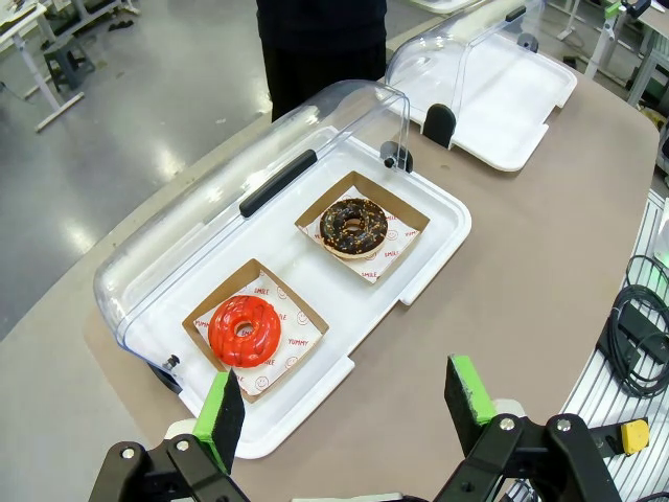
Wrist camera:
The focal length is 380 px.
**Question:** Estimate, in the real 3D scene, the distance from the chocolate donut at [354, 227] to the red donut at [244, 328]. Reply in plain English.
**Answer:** The estimated distance from the red donut at [244, 328] to the chocolate donut at [354, 227] is 19.9 centimeters.

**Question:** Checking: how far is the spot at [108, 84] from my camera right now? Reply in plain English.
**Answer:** The image puts the spot at [108, 84] at a depth of 220.2 centimeters.

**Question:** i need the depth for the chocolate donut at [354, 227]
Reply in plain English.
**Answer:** From where the picture was taken, the chocolate donut at [354, 227] is about 51.2 centimeters away.

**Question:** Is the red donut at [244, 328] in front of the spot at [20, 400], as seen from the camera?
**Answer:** yes

